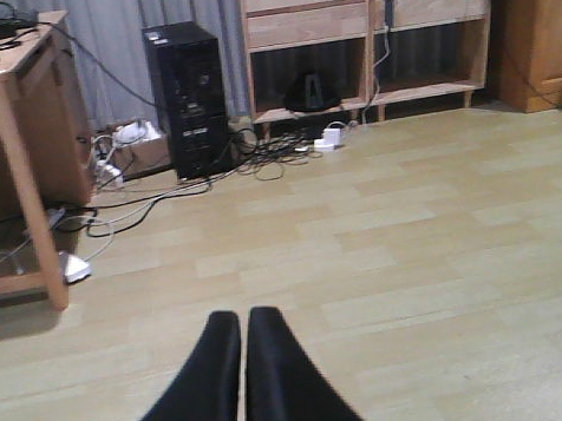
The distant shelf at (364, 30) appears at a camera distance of 108 in.
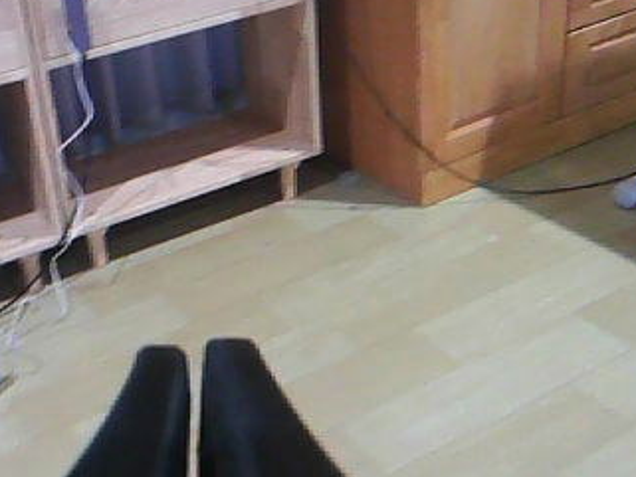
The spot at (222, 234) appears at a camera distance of 80 in.
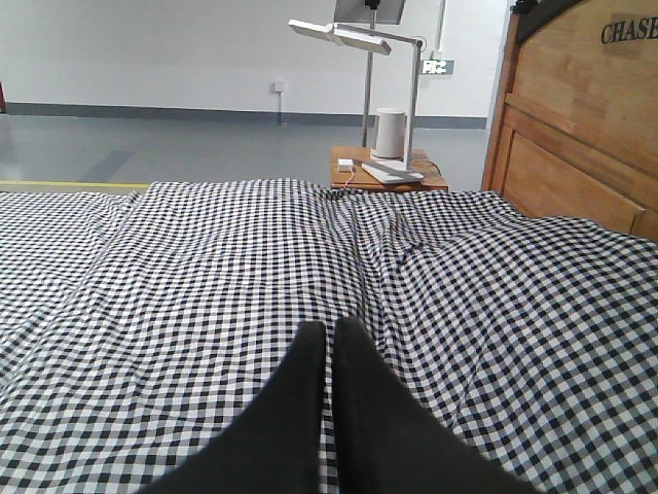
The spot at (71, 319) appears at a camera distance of 32 in.
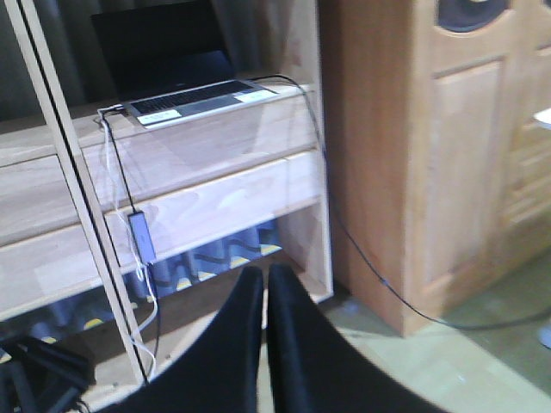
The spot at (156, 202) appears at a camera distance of 38 in.
